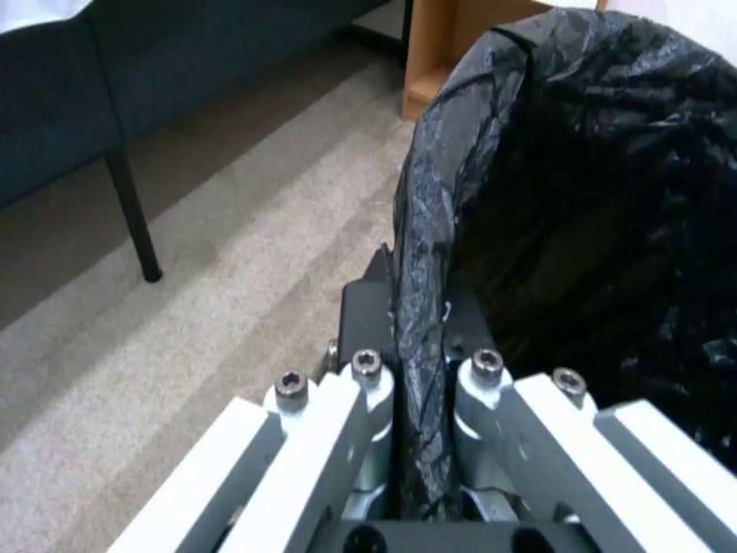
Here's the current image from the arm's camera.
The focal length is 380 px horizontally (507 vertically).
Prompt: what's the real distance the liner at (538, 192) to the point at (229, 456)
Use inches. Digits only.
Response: 6.2

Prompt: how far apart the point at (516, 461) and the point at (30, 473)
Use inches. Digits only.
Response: 22.5

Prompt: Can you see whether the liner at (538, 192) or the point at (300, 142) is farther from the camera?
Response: point at (300, 142)

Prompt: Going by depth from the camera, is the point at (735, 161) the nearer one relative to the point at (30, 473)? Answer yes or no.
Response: yes

